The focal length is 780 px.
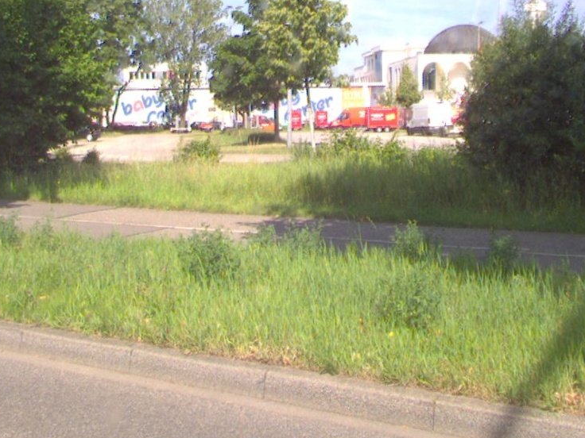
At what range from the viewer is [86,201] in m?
15.6

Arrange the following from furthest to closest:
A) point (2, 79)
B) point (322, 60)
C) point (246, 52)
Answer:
1. point (246, 52)
2. point (322, 60)
3. point (2, 79)

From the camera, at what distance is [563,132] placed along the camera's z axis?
1308 cm

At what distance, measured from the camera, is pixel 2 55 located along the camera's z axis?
17724 millimetres

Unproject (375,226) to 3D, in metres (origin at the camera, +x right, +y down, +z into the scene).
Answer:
(1.26, 0.10, 12.29)

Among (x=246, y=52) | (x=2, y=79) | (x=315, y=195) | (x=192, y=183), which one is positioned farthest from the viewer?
(x=246, y=52)

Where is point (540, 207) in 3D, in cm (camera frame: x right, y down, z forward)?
(393, -21, 1285)

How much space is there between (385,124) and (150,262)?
7265 cm

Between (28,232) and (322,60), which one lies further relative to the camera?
(322,60)

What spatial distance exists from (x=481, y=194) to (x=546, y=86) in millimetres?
2014

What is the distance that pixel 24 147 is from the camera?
1889 centimetres

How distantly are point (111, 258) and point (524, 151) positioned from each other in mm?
7995

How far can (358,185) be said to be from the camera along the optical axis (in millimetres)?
14283

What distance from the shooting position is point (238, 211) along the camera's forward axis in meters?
14.0

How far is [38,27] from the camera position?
1823 cm

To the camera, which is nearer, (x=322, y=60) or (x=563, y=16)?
(x=563, y=16)

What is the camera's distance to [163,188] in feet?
51.0

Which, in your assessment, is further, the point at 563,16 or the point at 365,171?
the point at 365,171

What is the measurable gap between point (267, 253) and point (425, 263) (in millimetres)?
1444

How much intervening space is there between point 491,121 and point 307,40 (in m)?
10.3

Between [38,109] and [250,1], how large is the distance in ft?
73.0

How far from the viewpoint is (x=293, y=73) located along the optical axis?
74.8ft

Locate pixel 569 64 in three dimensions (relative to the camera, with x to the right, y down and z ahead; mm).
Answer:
(4428, -2413, 12767)
